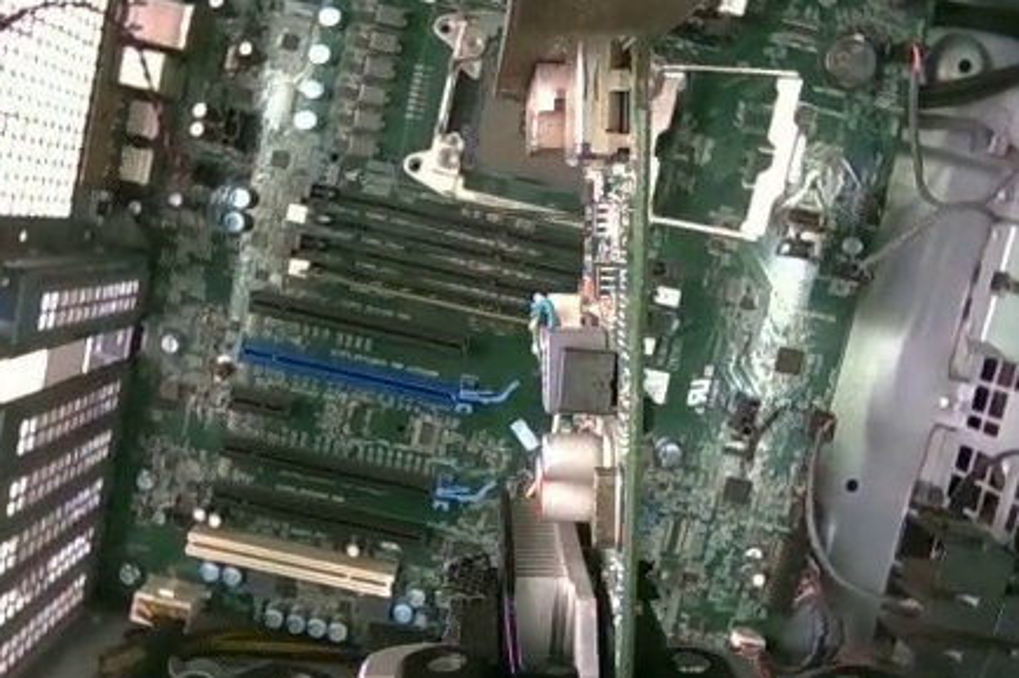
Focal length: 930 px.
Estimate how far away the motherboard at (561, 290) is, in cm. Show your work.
Physical size: about 29.5 cm
Opposite edges: (127, 204), (841, 347)
Size in pixels = sqrt((841 - 127)^2 + (347 - 204)^2) = 728 px
Depth = focal length * physical size / size in pixels = 930 * 29.5 / 728 = 37.7 cm
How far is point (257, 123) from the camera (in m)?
0.369
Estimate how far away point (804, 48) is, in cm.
37.1
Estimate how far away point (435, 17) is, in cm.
36.6
